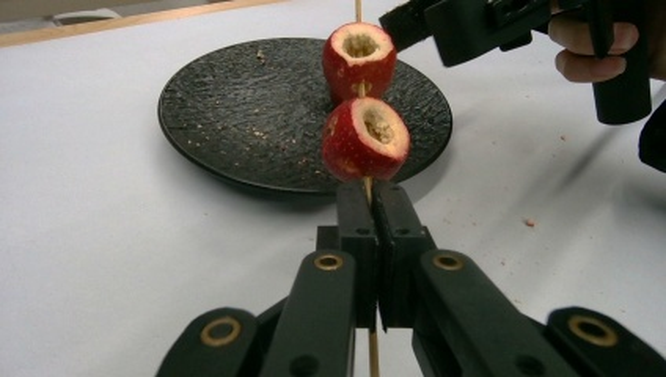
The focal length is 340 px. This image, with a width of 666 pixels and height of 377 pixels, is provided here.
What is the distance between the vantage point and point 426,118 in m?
0.25

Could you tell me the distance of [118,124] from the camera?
0.24 m

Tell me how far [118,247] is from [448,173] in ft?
0.67

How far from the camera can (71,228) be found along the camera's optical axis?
178 millimetres

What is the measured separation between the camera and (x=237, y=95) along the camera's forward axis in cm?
26.4

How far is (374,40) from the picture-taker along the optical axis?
0.551ft

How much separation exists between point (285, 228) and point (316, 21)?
0.33m

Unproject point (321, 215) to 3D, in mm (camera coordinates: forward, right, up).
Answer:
(199, -7, -16)

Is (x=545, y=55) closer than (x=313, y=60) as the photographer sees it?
No

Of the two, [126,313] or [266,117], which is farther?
[266,117]

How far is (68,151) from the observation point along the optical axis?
0.720ft

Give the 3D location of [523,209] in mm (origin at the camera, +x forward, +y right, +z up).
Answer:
(217, 122, -13)

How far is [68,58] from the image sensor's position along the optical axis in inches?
11.98

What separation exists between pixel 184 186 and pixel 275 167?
0.06m

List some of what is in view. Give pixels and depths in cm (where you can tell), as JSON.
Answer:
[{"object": "black plate", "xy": [236, 118], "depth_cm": 24.1}, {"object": "wooden skewer", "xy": [369, 190]}]

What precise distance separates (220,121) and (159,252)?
0.10 meters

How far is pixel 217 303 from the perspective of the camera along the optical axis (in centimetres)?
15.7

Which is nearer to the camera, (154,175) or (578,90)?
(154,175)
